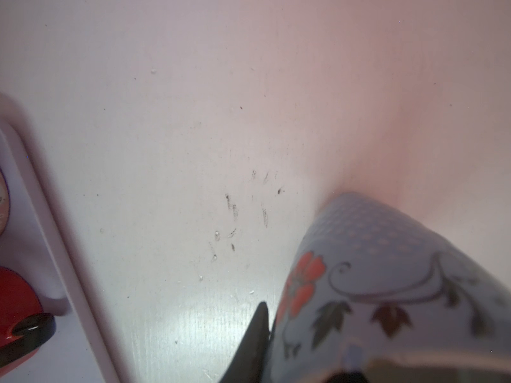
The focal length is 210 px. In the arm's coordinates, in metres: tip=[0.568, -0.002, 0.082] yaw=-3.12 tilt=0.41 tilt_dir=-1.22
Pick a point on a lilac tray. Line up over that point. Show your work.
Lilac tray: pixel (73, 358)
Going straight down, the gripper lands at: (297, 256)
Error right in the image ≈ -0.202 m
Error up in the image ≈ -0.099 m
Image right, in the arm's axes = (cos(yaw), sin(yaw)) = (cos(-3.12), sin(-3.12)) = (-1.000, -0.022)
Image up, in the arm's axes = (-sin(yaw), cos(yaw)) = (0.022, -1.000)
Move = error right × image right + error up × image up = -0.202 × (-1.000, -0.022) + (-0.099) × (0.022, -1.000) = (0.200, 0.103) m
Target = tip + move = (0.568, -0.002) + (0.200, 0.103) = (0.768, 0.101) m
Distance to move = √(0.200² + 0.103²) = 0.225 m
Lined up before moving (within 0.02 m)? 0.225 ≥ 0.02, so no
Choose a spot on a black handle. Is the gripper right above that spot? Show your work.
Black handle: pixel (34, 329)
Going straight down, the gripper lands at: (297, 256)
Error right in the image ≈ -0.197 m
Error up in the image ≈ -0.054 m
Image right, in the arm's axes = (cos(yaw), sin(yaw)) = (cos(-3.12), sin(-3.12)) = (-1.000, -0.022)
Image up, in the arm's axes = (-sin(yaw), cos(yaw)) = (0.022, -1.000)
Move = error right × image right + error up × image up = -0.197 × (-1.000, -0.022) + (-0.054) × (0.022, -1.000) = (0.196, 0.058) m
Target = tip + move = (0.568, -0.002) + (0.196, 0.058) = (0.764, 0.056) m
Distance to move = √(0.196² + 0.058²) = 0.204 m
Lined up (within 0.02 m)? 0.204 ≥ 0.02, so no
